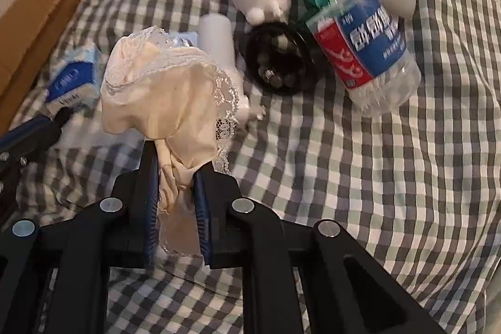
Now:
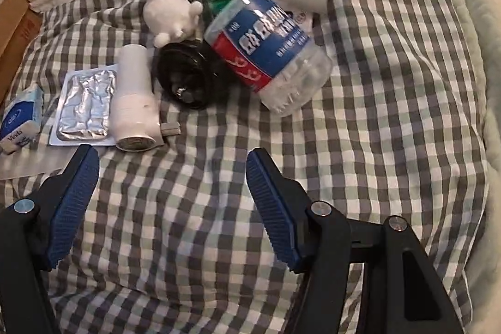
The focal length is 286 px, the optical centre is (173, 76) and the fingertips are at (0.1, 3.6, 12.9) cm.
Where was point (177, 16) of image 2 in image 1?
out of view
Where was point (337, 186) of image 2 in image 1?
[409, 193]
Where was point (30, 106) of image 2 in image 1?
[88, 68]
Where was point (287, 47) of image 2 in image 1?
[392, 50]
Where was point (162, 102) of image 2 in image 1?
[245, 82]
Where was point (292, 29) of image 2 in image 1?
[396, 33]
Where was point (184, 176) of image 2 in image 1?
[267, 166]
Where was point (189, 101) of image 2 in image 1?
[277, 86]
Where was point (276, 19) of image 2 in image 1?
[384, 19]
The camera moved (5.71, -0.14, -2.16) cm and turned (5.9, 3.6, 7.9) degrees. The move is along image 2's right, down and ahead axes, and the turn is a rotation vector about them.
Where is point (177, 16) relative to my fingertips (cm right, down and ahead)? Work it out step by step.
Same point in image 1: out of view, so can't triangulate
Depth by eye ≈ 24.9 cm
Right of the camera = (x − centre x) × depth / focal length = (177 − 173) × 24.9 / 286 = 0.3 cm
Down from the camera = (y − centre y) × depth / focal length = (16 − 76) × 24.9 / 286 = -5.2 cm
Offset = (right, down, depth) − fingertips = (0.3, -5.2, 24.9) − (0.1, 3.6, 12.9) = (0.2, -8.8, 12.0) cm
Between the fingers? no
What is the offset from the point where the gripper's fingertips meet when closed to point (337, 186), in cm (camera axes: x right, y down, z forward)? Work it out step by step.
Same point in image 1: (409, 193)
Lens distortion: too large to triangulate
Depth by eye ≈ 16.1 cm
Right of the camera ≈ 11.2 cm
Down from the camera ≈ 7.5 cm
Offset = (right, down, depth) − fingertips = (11.2, 7.5, 16.1) − (0.1, 3.6, 12.9) = (11.1, 3.9, 3.2) cm
Between the fingers? no
